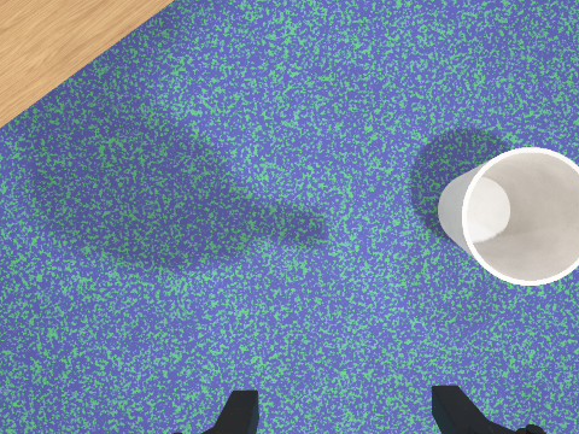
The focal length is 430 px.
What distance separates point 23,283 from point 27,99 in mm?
823

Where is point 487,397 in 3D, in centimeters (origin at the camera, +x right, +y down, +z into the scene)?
(16.3, 14.8, 35.9)

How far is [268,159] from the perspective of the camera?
347 millimetres

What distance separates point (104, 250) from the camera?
13.89 inches

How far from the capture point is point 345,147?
1.134ft

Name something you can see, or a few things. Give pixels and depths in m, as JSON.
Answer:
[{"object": "cup", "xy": [522, 215], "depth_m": 0.329}]

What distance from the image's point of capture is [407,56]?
1.117 feet

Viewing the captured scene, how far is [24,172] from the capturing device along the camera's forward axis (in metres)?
0.349

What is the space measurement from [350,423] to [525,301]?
175 mm

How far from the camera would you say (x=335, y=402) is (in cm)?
36.0

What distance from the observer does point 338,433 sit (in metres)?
0.361

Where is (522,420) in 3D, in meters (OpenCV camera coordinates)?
(0.192, 0.167, 0.360)

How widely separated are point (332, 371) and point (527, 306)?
6.66 inches

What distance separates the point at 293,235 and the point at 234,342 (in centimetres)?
10.0

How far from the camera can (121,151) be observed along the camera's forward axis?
1.140 ft
